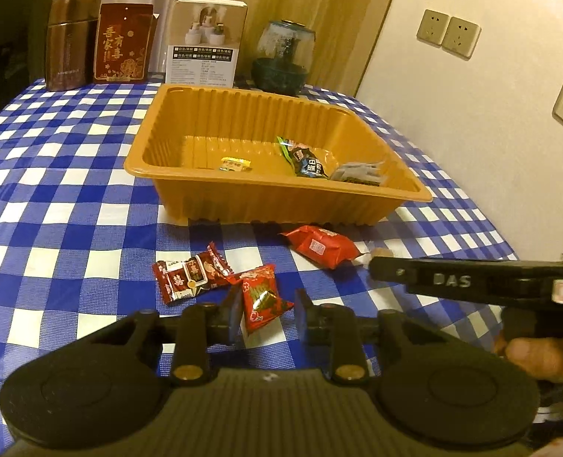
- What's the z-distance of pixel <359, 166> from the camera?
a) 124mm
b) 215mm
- b)
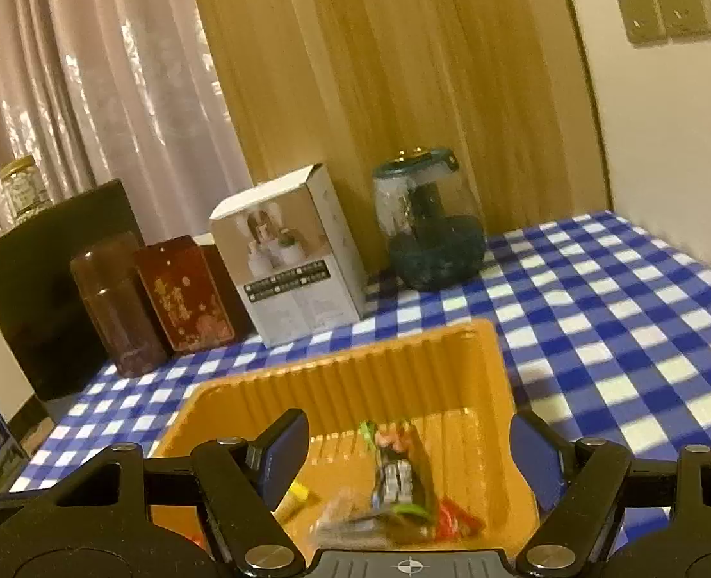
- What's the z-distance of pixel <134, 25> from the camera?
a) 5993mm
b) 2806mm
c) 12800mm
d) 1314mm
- d)
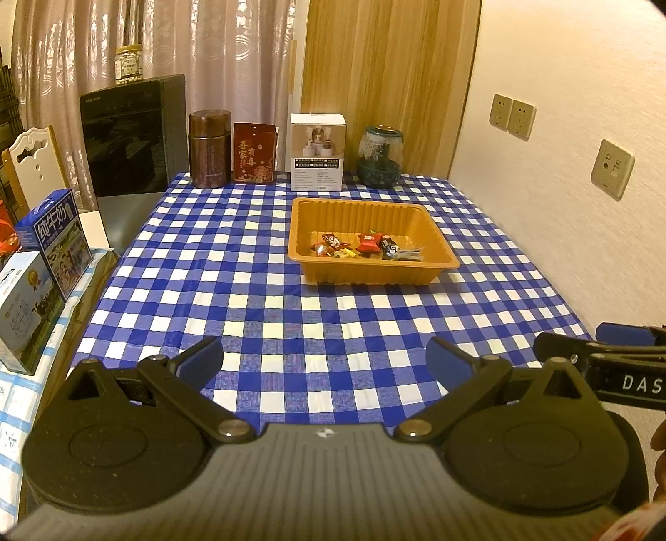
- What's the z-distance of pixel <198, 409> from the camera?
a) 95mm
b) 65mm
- b)
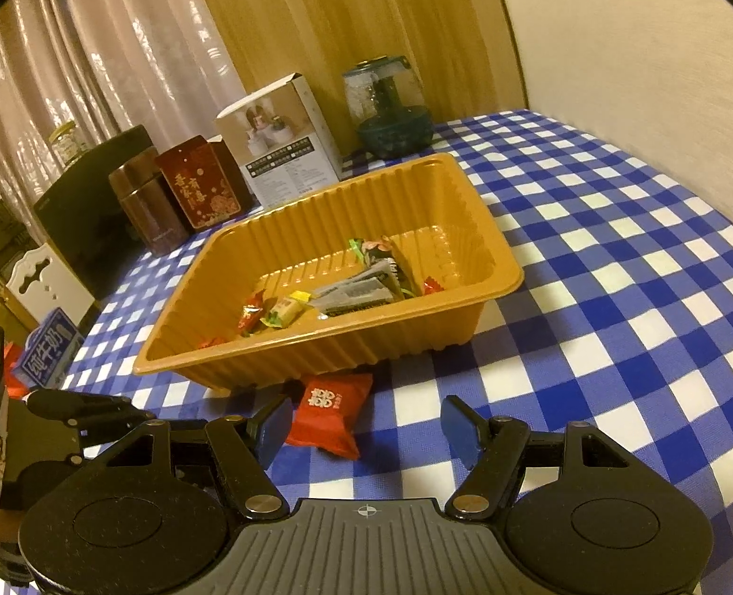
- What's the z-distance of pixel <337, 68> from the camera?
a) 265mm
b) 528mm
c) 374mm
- b)
